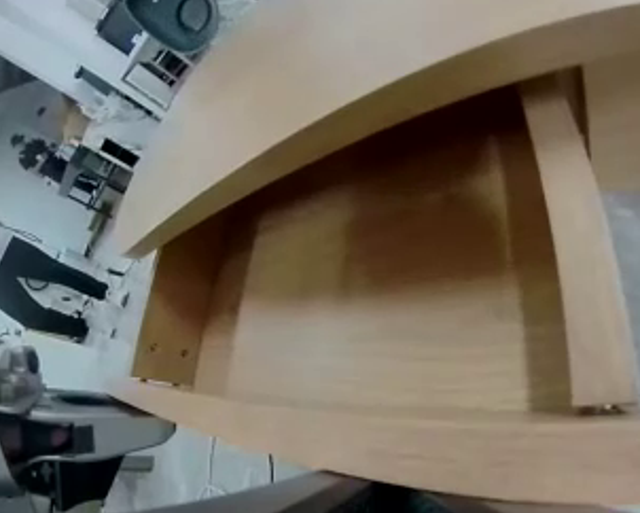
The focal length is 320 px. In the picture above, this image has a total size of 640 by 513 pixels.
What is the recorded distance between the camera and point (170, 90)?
325.0 cm

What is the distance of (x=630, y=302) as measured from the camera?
31.9 centimetres

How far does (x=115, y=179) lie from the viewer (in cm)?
416.4

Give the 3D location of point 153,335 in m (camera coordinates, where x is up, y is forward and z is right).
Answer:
(-0.073, 0.296, -0.164)

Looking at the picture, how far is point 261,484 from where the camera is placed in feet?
2.28

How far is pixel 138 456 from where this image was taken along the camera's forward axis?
3.639 ft

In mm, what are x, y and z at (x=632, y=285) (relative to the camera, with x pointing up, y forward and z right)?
(-31, 325, 455)

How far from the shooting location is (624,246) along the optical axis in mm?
353

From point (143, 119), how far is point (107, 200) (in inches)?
89.96

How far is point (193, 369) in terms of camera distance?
304 millimetres

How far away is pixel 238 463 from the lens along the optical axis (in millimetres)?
783

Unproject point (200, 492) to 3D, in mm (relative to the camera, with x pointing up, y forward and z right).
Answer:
(-730, 849, -415)

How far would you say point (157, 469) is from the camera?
108.7 centimetres

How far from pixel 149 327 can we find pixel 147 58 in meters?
3.31
